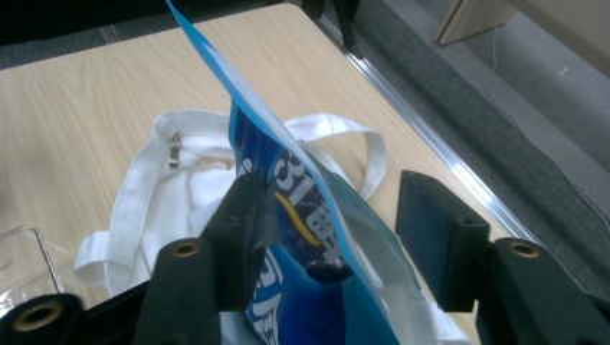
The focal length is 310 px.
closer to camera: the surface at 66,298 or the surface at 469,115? The surface at 66,298.
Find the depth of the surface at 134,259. 257 millimeters.
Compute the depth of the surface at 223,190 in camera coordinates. 299 millimeters.
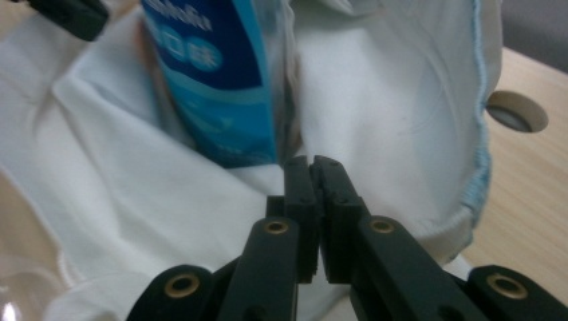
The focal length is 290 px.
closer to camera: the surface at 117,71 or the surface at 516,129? The surface at 117,71.
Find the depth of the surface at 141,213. 156 millimeters.
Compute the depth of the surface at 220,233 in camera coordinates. 140 millimeters.
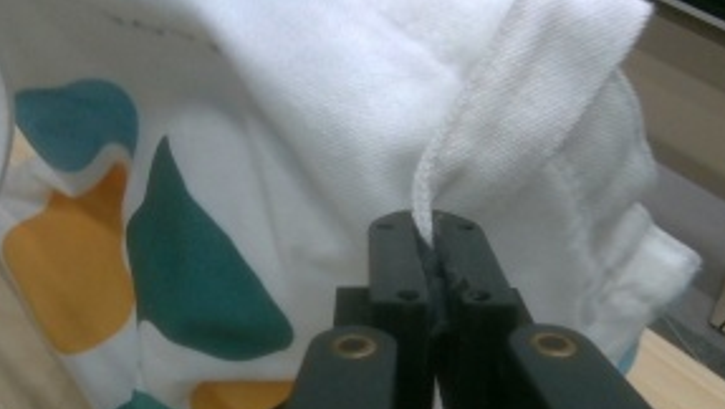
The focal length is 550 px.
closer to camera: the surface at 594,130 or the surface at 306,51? The surface at 594,130.
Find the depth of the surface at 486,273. 83 millimeters.
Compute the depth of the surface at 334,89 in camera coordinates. 134 millimeters.
